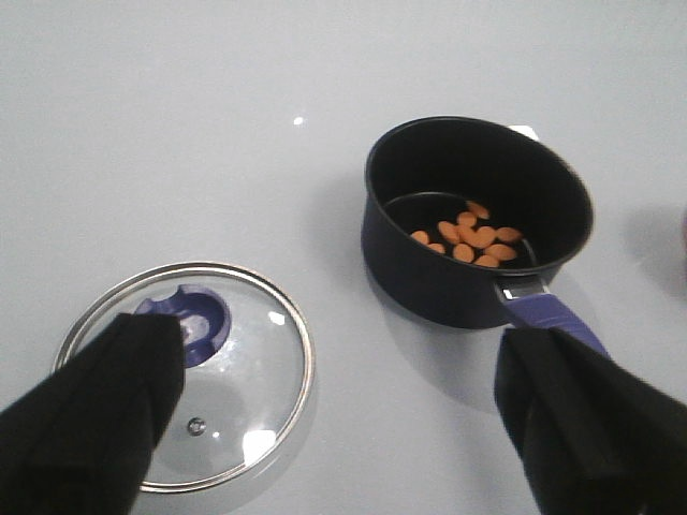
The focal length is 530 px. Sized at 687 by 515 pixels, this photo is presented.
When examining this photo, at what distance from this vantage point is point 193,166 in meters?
0.51

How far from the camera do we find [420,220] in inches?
19.14

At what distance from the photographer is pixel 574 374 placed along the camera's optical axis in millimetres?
92

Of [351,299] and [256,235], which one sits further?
[256,235]

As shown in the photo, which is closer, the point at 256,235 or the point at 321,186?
the point at 256,235

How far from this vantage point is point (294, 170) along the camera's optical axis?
52.2 cm

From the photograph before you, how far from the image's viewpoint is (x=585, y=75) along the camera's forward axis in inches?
27.87

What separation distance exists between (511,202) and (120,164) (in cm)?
36.3

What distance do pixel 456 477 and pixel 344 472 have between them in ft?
0.23

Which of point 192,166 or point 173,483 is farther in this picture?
point 192,166

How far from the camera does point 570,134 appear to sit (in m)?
0.61

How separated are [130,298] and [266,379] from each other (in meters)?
0.12

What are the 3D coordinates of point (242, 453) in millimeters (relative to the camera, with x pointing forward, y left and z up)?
(335, 64, -137)

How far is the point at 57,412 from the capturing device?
7.9cm

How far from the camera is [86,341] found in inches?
14.79

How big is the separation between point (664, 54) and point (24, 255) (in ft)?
2.80

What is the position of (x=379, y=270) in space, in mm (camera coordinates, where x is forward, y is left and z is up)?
(421, -28, -28)

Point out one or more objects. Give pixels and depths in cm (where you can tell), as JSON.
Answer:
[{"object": "pot", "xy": [429, 279], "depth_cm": 37.3}, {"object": "glass lid", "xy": [242, 402]}, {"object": "orange-pink ham", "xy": [471, 235], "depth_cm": 47.3}]
